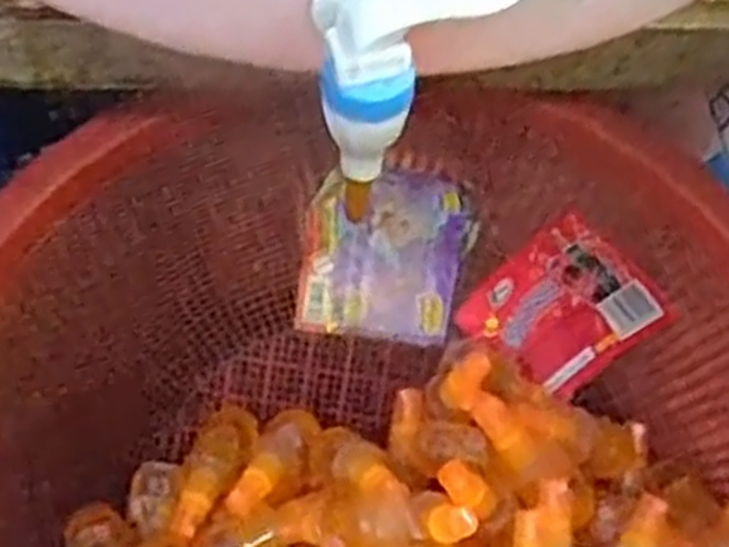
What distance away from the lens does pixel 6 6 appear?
0.389 metres

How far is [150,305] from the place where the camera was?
22.47 inches

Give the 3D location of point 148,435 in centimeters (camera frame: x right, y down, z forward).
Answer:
(-12.3, 9.2, 59.3)

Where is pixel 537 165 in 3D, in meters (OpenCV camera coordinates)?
(0.088, -0.055, 0.530)

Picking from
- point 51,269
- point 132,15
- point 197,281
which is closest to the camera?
point 132,15

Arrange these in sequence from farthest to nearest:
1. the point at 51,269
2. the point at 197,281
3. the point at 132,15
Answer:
the point at 197,281
the point at 51,269
the point at 132,15

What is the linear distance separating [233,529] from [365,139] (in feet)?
1.031

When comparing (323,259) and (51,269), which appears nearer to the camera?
(51,269)

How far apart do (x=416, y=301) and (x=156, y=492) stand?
0.185 metres

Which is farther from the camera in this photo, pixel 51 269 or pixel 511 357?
pixel 511 357

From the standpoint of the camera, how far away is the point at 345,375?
614 mm

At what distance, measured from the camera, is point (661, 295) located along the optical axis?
1.767 feet

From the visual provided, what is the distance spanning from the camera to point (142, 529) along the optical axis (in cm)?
54.6

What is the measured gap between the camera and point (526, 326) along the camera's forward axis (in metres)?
0.602

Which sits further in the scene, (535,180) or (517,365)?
(517,365)

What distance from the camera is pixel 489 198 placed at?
563mm

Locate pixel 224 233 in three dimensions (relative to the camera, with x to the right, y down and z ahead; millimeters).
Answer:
(-76, -22, 570)

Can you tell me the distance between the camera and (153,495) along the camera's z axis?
556mm

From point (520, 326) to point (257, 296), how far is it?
153 mm

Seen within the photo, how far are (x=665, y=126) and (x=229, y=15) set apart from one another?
243mm

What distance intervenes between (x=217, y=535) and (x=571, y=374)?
0.709 ft

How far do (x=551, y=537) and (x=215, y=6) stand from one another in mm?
290

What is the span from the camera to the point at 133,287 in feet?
1.837
